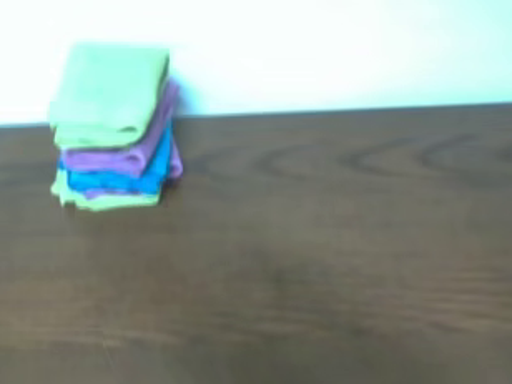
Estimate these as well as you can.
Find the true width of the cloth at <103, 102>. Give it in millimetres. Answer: 107 mm.
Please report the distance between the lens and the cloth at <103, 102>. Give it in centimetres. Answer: 56.2 cm.
